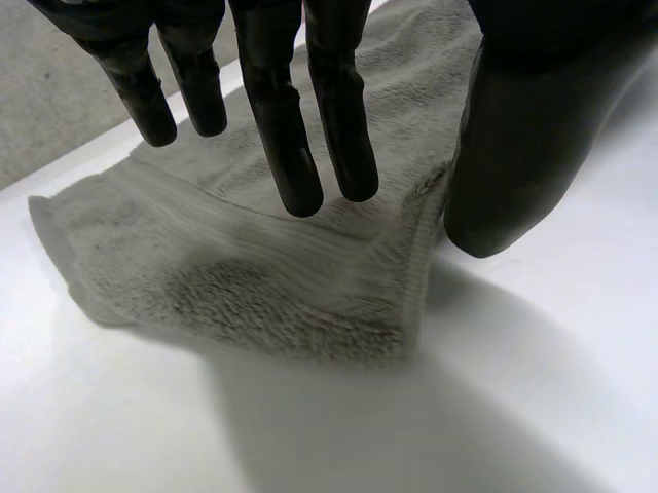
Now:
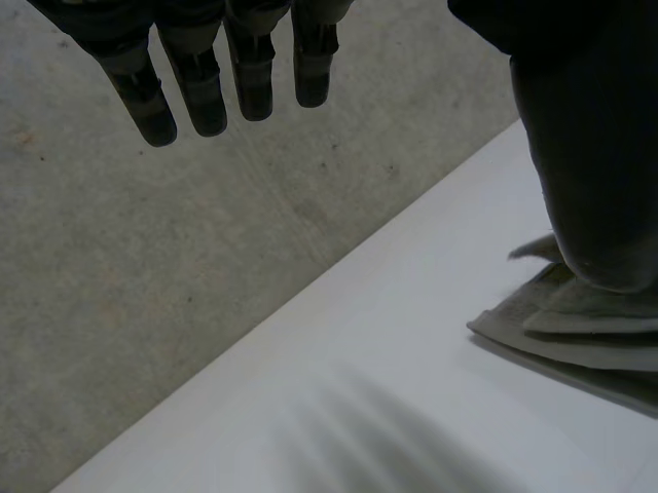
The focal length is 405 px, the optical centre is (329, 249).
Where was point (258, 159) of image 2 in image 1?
out of view
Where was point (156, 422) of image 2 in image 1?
[12, 193]
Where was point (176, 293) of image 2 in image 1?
[29, 64]
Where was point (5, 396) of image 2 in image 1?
out of view
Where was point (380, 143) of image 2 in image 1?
out of view
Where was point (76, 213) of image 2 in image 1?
out of view
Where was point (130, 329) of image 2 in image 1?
out of view
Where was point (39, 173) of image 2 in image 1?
out of view
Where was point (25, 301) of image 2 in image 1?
out of view
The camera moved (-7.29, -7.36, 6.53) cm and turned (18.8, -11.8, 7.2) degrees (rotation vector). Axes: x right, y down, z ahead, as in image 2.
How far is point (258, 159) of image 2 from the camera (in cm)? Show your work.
In image 1: out of view, so can't triangulate
Depth ≈ 65.4 cm
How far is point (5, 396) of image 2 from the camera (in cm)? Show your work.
In image 1: out of view, so can't triangulate
Depth ≈ 53.5 cm
